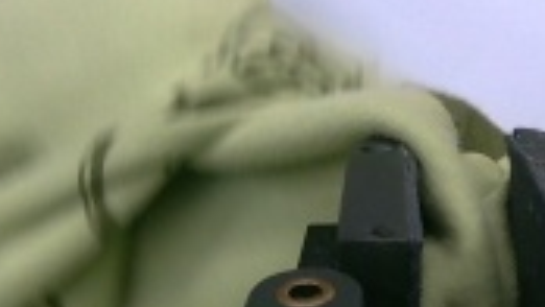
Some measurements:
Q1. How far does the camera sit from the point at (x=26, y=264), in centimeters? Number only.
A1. 13.8

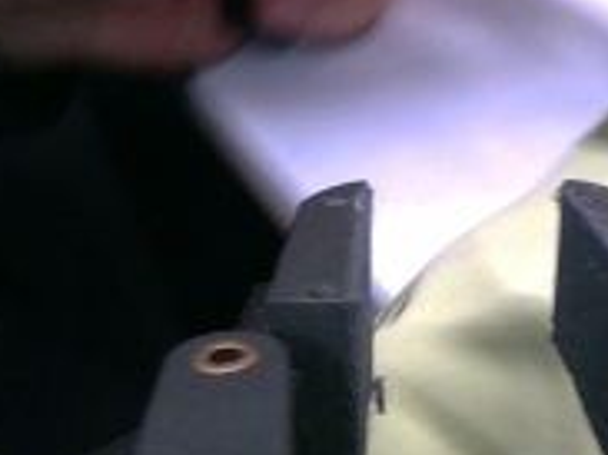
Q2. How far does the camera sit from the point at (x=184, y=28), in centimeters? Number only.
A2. 18.7

